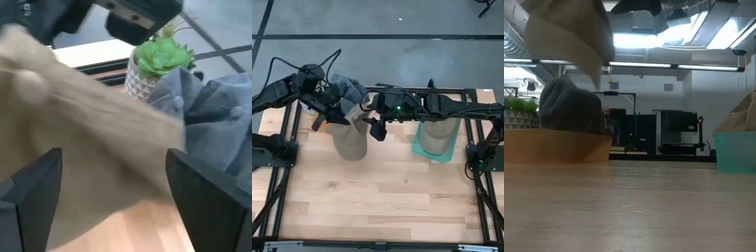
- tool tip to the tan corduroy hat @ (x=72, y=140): 34 millimetres
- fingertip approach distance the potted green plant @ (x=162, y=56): 347 millimetres
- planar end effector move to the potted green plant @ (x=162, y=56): 119 millimetres right / 27 millimetres up
